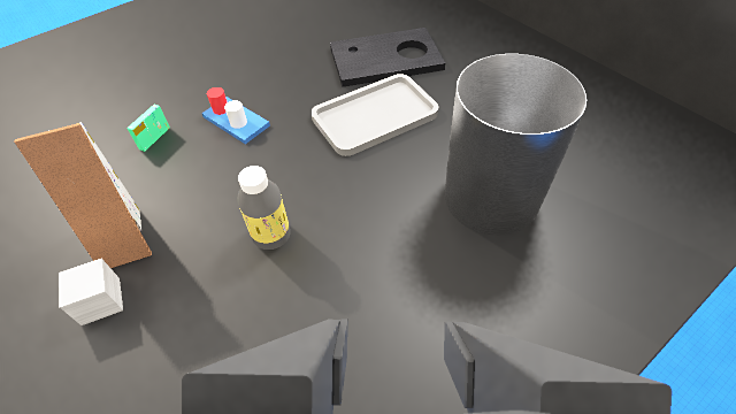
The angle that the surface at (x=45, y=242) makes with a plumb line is 90 degrees.
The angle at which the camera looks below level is 52 degrees.
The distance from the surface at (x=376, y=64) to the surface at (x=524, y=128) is 0.299 meters.
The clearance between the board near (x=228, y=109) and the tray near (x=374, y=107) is 0.065 meters.
